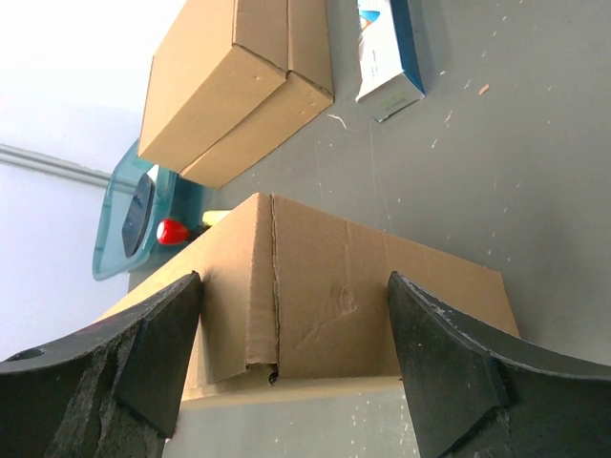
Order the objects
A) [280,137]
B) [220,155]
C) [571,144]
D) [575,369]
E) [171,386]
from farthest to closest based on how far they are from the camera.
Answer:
[220,155] > [280,137] > [571,144] > [171,386] > [575,369]

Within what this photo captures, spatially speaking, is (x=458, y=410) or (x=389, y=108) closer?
(x=458, y=410)

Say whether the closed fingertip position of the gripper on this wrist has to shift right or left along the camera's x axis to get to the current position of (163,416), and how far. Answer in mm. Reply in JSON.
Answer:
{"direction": "left", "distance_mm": 37}

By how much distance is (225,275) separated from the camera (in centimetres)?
12.9

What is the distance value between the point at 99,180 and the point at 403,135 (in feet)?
2.700

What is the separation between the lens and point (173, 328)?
112 mm

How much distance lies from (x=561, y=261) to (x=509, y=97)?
0.119m

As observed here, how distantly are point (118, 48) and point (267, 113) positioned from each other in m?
0.335

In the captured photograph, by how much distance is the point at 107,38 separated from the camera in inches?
22.08

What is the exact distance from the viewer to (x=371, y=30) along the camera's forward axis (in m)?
0.316

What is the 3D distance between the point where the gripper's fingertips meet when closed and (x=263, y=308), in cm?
3.7

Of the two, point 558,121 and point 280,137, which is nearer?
point 558,121

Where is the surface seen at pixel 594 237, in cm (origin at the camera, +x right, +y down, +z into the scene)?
(15.9, 0.3, 20.3)

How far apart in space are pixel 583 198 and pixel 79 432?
0.827 feet

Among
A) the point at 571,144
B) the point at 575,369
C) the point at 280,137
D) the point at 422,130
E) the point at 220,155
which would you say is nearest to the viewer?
the point at 575,369

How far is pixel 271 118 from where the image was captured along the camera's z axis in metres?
0.426

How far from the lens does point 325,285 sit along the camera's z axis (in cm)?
12.9

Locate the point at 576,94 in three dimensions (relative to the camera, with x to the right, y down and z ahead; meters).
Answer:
(0.165, -0.083, 0.225)

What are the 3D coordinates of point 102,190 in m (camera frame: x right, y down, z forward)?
(-0.498, -0.103, 0.913)

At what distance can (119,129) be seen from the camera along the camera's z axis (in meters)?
0.756

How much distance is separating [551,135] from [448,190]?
2.88 inches

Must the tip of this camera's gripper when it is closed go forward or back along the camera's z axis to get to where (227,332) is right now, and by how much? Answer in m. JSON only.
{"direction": "back", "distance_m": 0.031}

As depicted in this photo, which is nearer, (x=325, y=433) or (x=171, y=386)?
(x=171, y=386)

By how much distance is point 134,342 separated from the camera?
0.086 metres

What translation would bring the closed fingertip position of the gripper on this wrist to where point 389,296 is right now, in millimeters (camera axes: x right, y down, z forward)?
(37, 5, 0)

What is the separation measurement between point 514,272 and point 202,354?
19.5 cm

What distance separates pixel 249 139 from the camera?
0.461m
